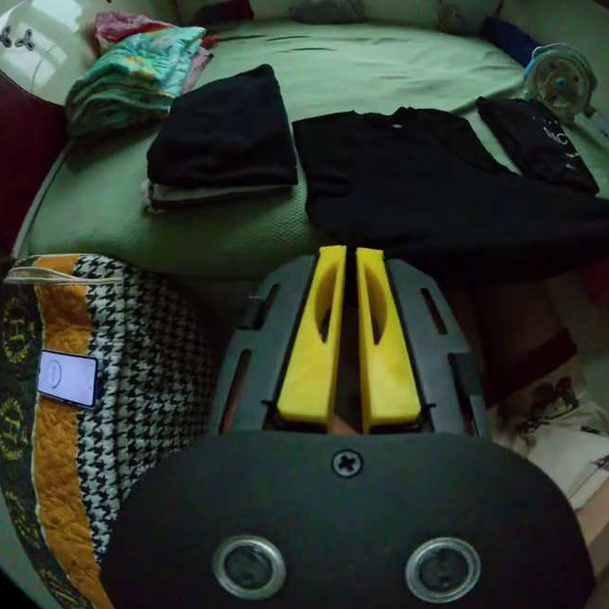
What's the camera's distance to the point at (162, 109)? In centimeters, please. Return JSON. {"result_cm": 86.9}
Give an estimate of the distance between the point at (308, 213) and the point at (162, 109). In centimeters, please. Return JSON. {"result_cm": 87.7}
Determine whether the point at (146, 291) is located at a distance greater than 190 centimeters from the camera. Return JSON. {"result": false}
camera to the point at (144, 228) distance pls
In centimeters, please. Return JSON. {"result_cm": 73.4}
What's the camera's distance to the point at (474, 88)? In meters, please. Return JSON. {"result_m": 0.921}
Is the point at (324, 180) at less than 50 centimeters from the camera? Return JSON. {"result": false}
